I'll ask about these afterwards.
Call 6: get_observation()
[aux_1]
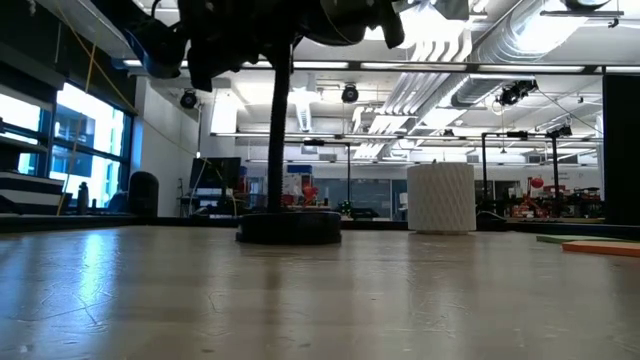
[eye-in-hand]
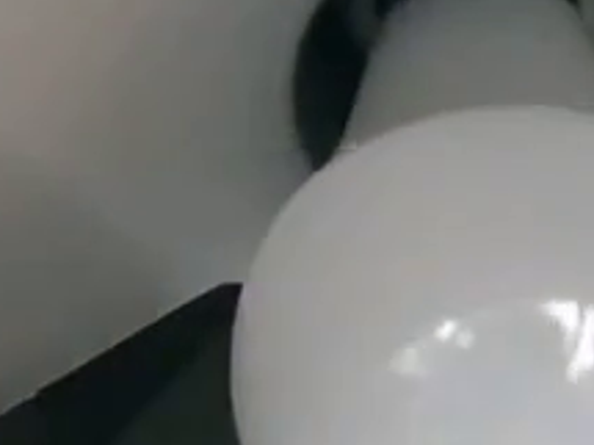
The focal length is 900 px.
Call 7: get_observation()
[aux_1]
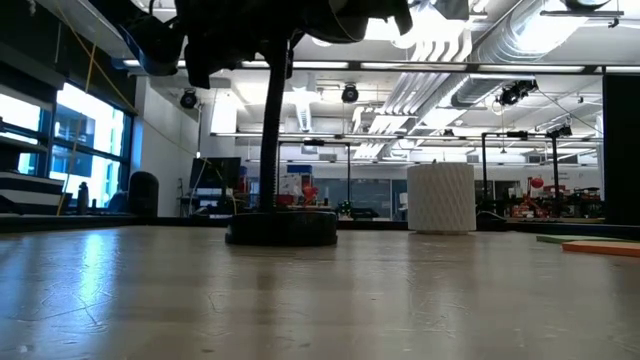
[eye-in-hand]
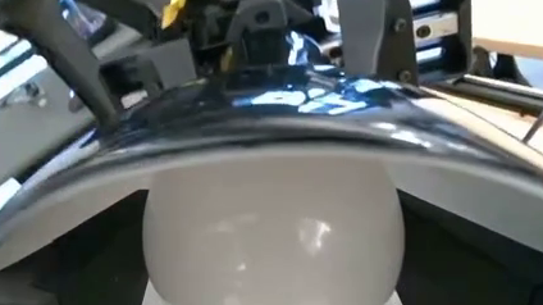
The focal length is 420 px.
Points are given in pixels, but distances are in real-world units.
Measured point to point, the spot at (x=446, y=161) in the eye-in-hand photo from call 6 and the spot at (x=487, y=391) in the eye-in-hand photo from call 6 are 2.3 cm apart.
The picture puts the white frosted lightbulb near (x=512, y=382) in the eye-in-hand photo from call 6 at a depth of 8.0 cm.
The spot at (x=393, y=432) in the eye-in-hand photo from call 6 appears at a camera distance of 8.4 cm.
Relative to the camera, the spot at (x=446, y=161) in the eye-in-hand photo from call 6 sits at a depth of 8.8 cm.
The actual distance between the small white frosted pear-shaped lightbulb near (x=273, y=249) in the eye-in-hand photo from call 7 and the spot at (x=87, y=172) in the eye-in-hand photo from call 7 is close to 3.9 cm.
